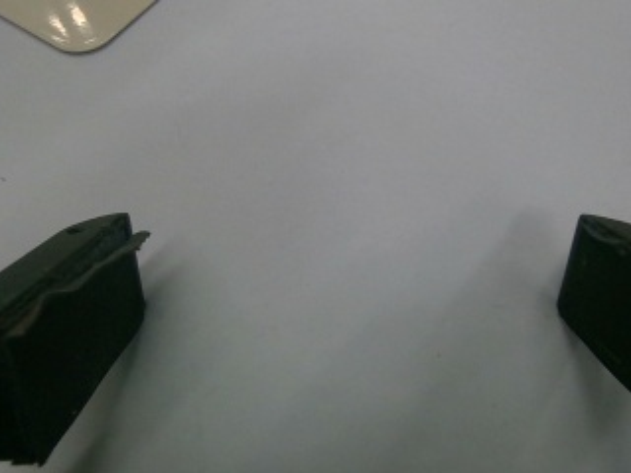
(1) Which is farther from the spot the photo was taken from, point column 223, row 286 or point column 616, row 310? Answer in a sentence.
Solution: Point column 223, row 286 is further.
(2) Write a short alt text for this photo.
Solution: Wrist-camera view of open gripper fingers above a plain surface
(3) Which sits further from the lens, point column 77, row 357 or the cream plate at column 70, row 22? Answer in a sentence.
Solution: It would be the cream plate at column 70, row 22.
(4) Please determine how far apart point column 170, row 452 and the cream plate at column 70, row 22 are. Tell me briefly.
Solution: Straight line: 12.3 cm.
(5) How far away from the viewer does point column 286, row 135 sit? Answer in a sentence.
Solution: The depth is 11.3 cm.
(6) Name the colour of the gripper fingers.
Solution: Black
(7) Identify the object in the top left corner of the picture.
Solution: It is the rounded corner of a shiny, flat item that looks like a plate or tray.
